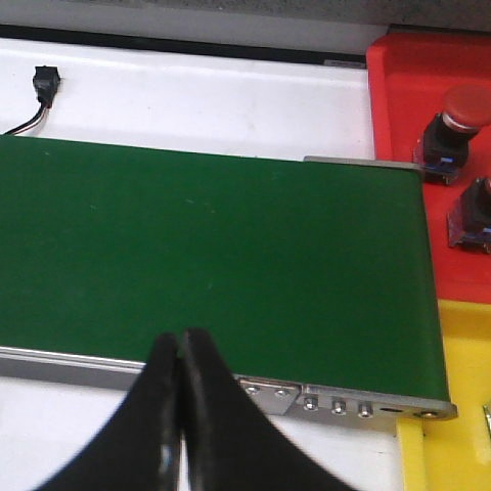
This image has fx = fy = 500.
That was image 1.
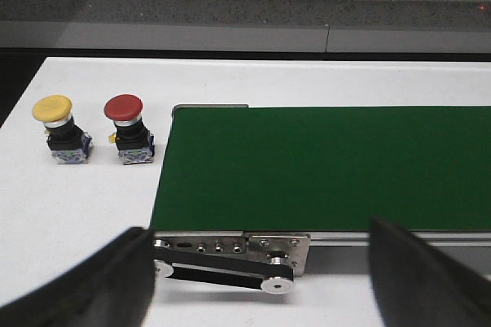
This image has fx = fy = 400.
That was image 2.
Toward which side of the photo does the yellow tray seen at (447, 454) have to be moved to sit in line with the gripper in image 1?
left
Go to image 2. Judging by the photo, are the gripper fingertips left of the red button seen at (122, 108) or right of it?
right
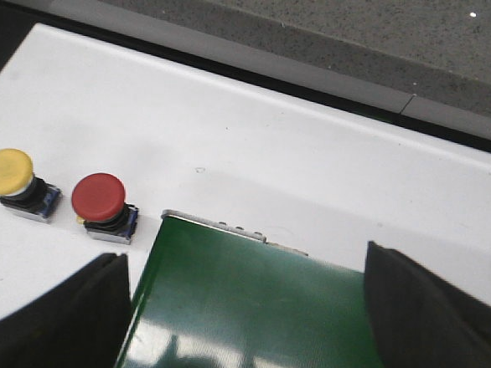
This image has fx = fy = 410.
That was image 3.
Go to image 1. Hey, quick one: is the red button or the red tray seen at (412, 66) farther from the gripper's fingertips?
red tray
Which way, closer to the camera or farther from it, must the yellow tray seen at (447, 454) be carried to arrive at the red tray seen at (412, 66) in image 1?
farther
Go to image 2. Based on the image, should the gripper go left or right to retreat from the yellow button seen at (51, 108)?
right
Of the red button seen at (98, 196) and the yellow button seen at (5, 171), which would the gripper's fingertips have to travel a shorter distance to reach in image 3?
red button
